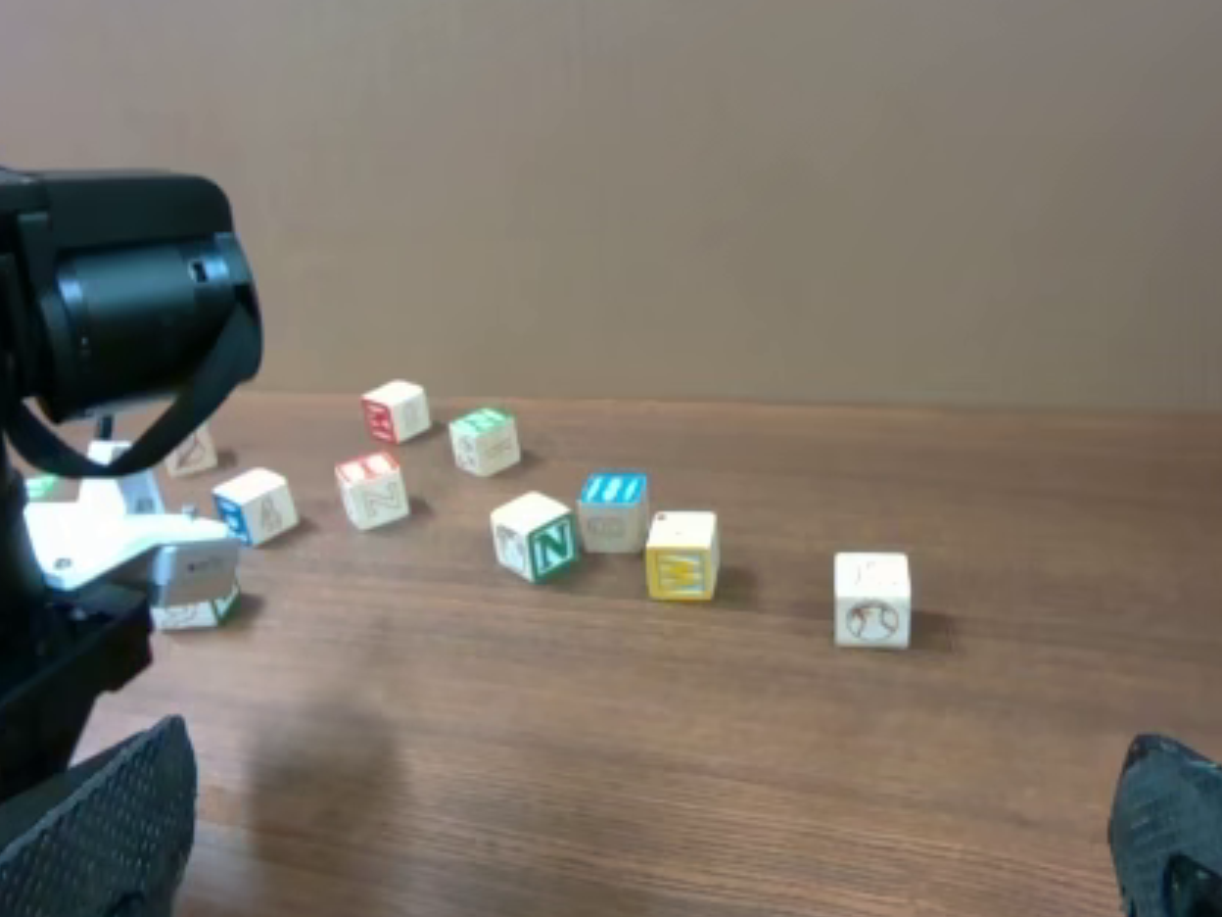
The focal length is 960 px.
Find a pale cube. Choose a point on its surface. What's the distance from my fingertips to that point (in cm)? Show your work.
Where the fingertips would meet: at (652, 779), depth: about 9.5 cm
Pale cube: at (870, 574), depth: about 39.8 cm
Ahead = object depth - fingertip depth = 39.8 - 9.5 = 30.3 cm
Right of the fingertips: about 9.0 cm
Down from the fingertips: about 2.6 cm
Total distance = sqrt(ahead^2 + right^2 + down^2) = sqrt(30.3^2 + 9.0^2 + 2.6^2) = 31.7 cm
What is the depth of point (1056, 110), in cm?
53.1
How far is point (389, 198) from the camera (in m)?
0.657
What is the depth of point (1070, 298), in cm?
57.1
